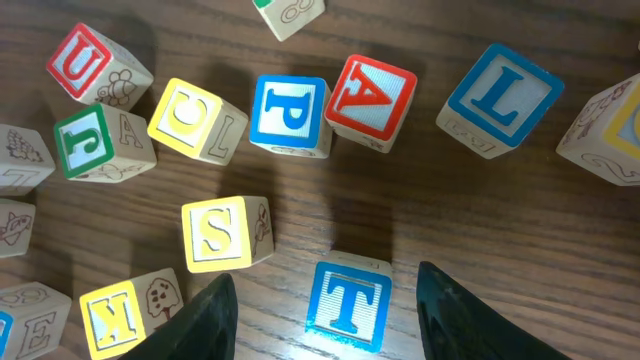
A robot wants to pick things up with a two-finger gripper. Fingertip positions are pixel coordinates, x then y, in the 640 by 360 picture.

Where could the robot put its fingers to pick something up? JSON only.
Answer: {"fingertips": [[189, 185], [237, 74]]}

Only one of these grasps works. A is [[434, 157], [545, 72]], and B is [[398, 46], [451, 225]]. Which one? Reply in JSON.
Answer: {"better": "A", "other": "slips"}

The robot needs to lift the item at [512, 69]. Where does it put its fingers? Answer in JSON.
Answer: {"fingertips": [[434, 78], [539, 148]]}

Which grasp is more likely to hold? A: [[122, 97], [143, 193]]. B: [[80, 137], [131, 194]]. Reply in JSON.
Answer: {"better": "B", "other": "blocked"}

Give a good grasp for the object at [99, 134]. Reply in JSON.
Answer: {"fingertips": [[82, 188], [161, 106]]}

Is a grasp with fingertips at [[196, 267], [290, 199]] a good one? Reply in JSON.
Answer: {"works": true}

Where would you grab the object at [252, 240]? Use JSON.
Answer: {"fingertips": [[229, 180], [246, 281]]}

